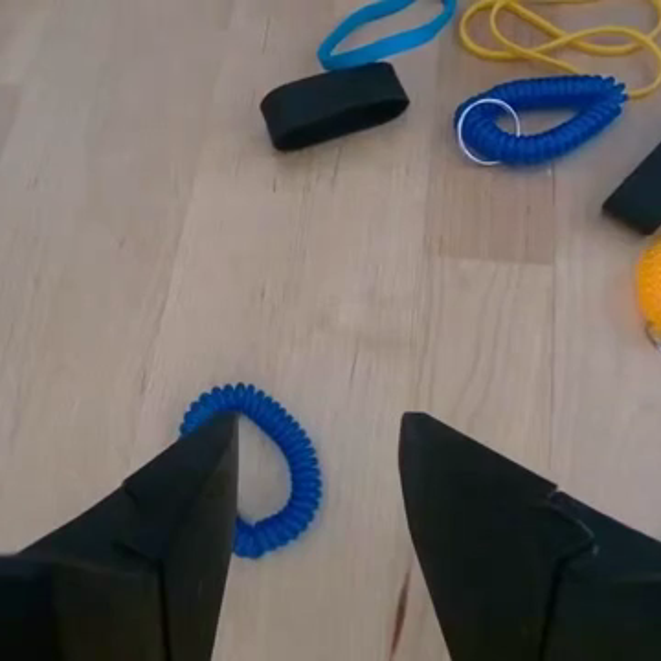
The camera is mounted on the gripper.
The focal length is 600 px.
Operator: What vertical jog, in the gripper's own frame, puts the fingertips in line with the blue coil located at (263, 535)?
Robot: Down 7.0 cm.
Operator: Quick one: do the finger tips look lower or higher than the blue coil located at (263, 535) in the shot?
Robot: Higher.
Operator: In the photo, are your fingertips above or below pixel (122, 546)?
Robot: Above.
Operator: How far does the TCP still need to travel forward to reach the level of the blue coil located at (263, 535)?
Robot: 6.2 cm.
